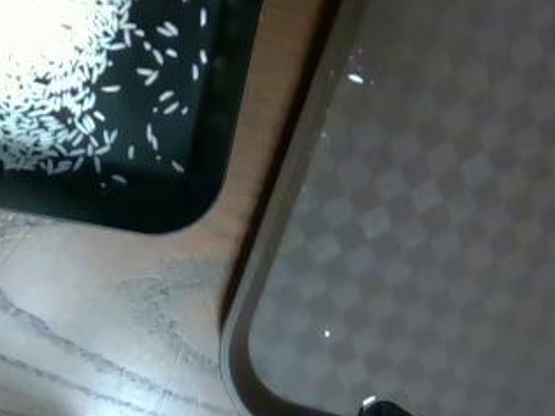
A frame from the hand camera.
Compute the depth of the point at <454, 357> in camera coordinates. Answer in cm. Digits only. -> 28.6
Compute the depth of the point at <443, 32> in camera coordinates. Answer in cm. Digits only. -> 25.5
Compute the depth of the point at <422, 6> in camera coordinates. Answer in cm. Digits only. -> 25.1
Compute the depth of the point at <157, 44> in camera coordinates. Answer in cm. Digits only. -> 22.6
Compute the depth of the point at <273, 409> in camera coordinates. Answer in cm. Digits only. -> 26.6
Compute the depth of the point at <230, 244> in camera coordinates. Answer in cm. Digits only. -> 25.3
